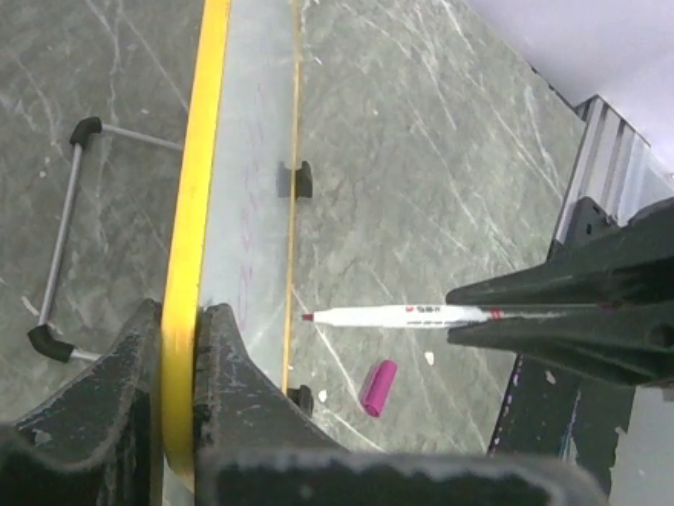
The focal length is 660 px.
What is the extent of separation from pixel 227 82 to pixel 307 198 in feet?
1.10

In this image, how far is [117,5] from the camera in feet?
1.50

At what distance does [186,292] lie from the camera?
0.406ft

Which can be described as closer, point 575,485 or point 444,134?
point 575,485

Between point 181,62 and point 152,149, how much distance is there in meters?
0.09

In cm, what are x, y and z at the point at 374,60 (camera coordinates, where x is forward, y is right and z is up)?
(61.9, 3.2, 17.7)

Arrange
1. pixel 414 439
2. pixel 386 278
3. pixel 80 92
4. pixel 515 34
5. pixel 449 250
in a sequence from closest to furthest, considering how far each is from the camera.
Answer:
1. pixel 80 92
2. pixel 414 439
3. pixel 386 278
4. pixel 449 250
5. pixel 515 34

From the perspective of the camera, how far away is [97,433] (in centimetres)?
7.5

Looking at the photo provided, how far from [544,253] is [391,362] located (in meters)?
0.24

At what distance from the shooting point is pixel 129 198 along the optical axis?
1.318 ft

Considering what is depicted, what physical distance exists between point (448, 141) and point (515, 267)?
0.421 feet

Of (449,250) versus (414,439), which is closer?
(414,439)

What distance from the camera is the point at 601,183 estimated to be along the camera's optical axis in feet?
2.52

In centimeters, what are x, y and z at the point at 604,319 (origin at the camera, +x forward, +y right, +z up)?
(26.6, 9.7, -2.4)

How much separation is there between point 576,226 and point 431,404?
11.66 inches

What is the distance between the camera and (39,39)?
405mm

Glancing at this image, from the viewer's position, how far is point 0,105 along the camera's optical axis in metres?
0.37

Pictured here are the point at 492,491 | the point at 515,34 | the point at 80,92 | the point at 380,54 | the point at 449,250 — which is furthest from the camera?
the point at 515,34

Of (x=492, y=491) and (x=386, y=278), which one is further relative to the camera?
(x=386, y=278)

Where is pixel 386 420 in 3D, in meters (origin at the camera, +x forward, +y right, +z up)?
(0.464, 0.031, -0.114)

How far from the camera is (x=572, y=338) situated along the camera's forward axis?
27.2cm

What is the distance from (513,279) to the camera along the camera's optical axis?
289 millimetres

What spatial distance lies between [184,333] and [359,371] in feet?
1.17
